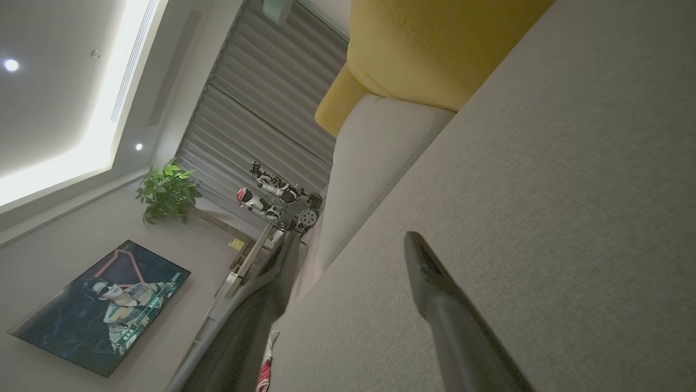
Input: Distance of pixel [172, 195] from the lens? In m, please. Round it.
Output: 3.34 m
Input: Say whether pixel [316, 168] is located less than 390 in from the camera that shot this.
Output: Yes
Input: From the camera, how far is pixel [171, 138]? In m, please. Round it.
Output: 3.73 m
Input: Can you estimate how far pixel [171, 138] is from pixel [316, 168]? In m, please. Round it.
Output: 2.08 m
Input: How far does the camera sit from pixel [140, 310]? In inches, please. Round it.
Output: 93 in
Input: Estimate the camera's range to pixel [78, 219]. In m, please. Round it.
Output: 2.67 m
